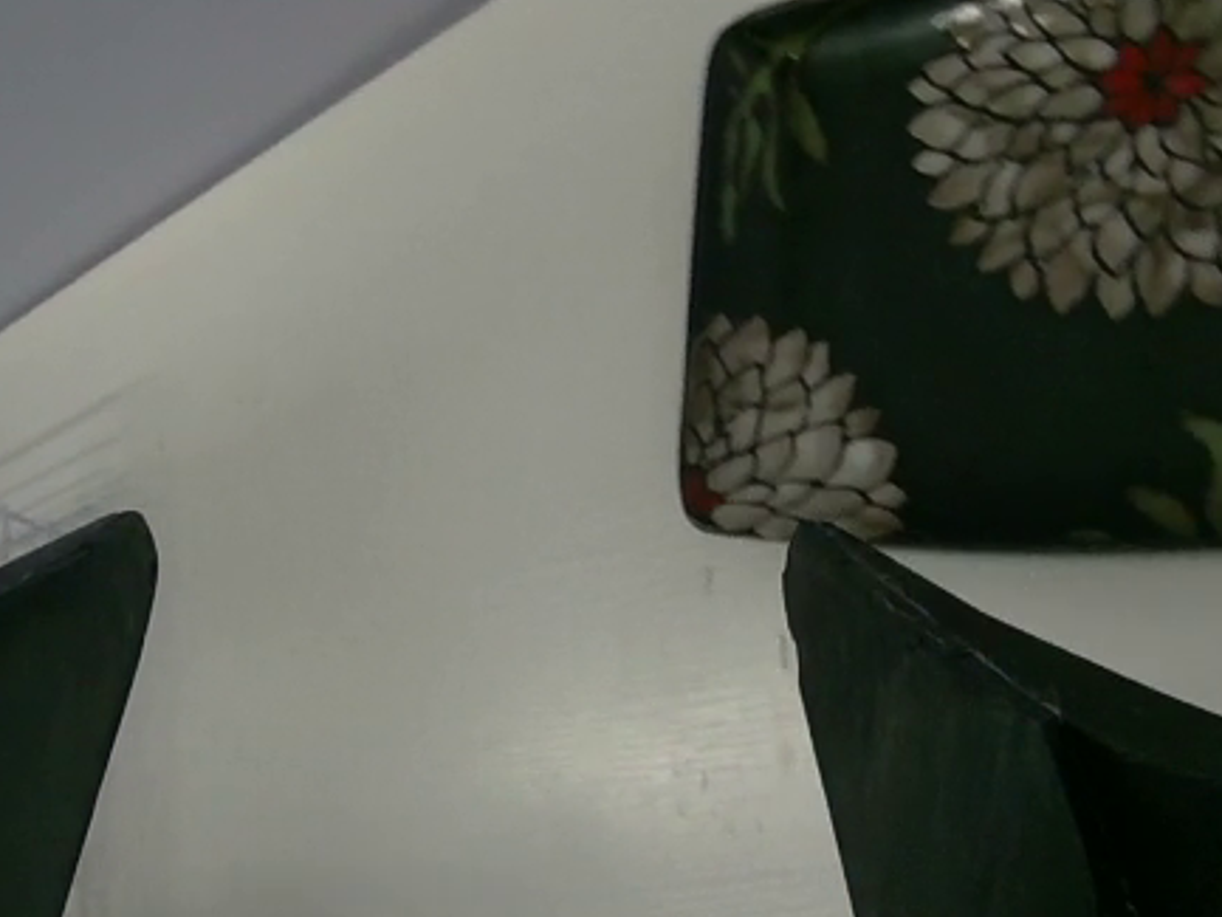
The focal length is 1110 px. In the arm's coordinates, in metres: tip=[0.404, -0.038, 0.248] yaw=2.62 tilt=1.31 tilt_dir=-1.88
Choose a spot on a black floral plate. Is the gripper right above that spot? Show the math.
Black floral plate: at (1037, 280)
Spot straight below the gripper: (1002, 687)
Error right in the picture ≈ 0.032 m
Error up in the picture ≈ 0.115 m
Picture right, in the arm's axes = (cos(yaw), sin(yaw)) = (cos(2.62), sin(2.62)) = (-0.867, 0.498)
Picture up, in the arm's axes = (-sin(yaw), cos(yaw)) = (-0.498, -0.867)
Move = error right × picture right + error up × picture up = 0.032 × (-0.867, 0.498) + 0.115 × (-0.498, -0.867) = (-0.085, -0.084) m
Goal = tip + move = (0.404, -0.038) + (-0.085, -0.084) = (0.319, -0.122) m
Distance to move = √((-0.085)² + (-0.084)²) = 0.120 m
Lined up (within 0.02 m)? 0.120 ≥ 0.02, so no
